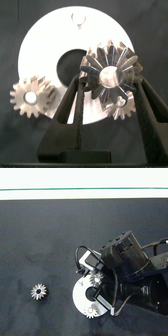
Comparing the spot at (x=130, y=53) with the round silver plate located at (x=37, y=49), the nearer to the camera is the spot at (x=130, y=53).
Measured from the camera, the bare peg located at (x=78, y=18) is 16.4 cm away.
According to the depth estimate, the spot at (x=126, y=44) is 17.0 cm from the camera.
